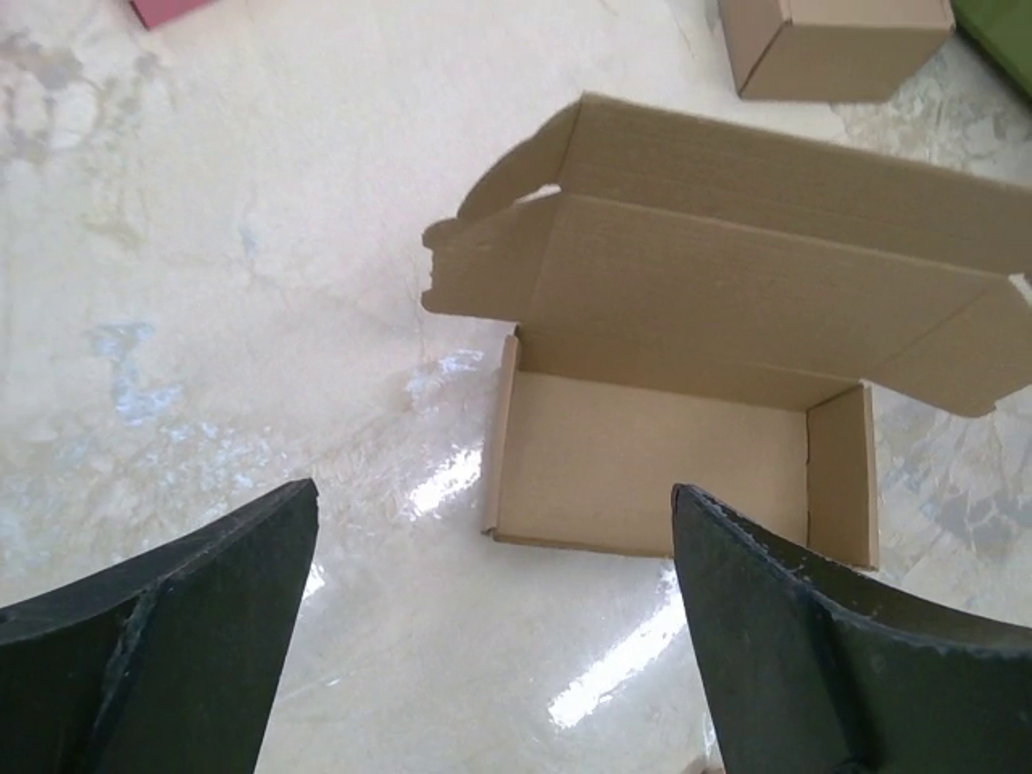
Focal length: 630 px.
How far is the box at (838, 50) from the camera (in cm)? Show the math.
True span ≈ 12.3 cm
Edges: (729, 50), (936, 50)
Apparent span = 936 - 729 = 207 px
Depth = focal length × true span / apparent span = 630 × 12.3 / 207 = 37.4 cm
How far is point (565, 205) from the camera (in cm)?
21.2
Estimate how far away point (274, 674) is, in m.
0.121
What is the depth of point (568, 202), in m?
0.211
